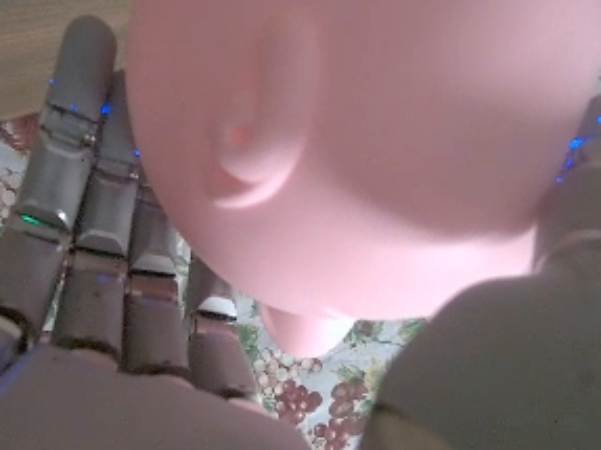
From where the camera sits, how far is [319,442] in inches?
24.72

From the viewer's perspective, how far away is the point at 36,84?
496mm

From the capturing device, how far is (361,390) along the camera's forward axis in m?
0.642

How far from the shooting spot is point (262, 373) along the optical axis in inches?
24.40

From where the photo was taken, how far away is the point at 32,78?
1.572ft

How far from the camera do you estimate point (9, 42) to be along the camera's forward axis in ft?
1.327
